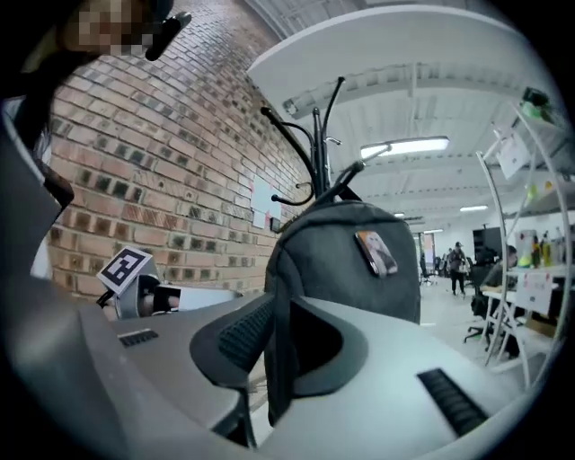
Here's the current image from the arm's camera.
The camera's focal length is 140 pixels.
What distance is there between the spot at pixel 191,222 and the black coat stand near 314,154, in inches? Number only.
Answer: 19.7
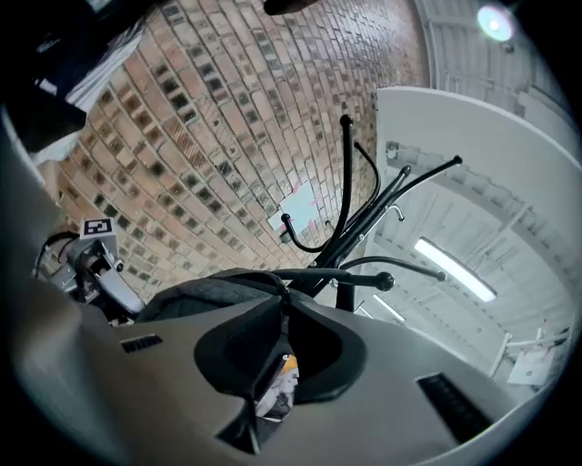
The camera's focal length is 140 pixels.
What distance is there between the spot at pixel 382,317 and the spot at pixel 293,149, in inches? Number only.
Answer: 201.6
